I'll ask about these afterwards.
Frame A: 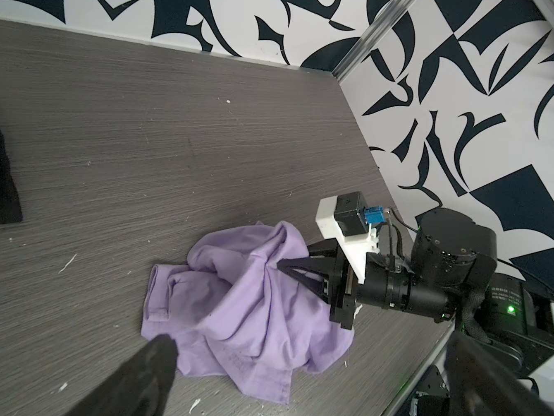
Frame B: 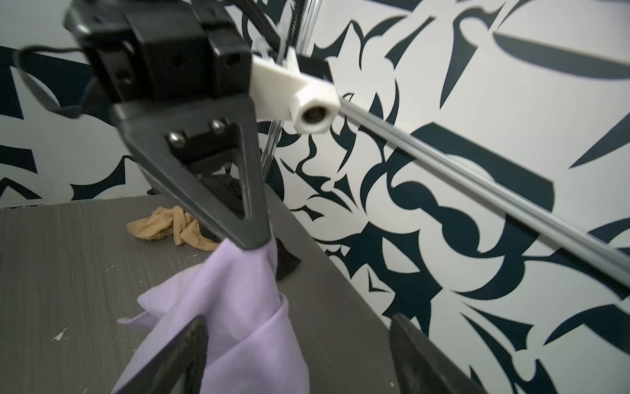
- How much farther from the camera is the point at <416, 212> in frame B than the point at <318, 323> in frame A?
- 19.8cm
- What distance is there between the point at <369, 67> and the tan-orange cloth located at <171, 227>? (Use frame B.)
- about 64.7cm
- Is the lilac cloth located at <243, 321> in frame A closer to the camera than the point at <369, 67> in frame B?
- yes
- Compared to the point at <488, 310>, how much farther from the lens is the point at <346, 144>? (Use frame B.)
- about 20.5cm
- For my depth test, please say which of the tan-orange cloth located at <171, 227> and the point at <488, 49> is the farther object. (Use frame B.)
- the tan-orange cloth located at <171, 227>
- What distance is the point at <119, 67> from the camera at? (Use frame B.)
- about 9.4cm
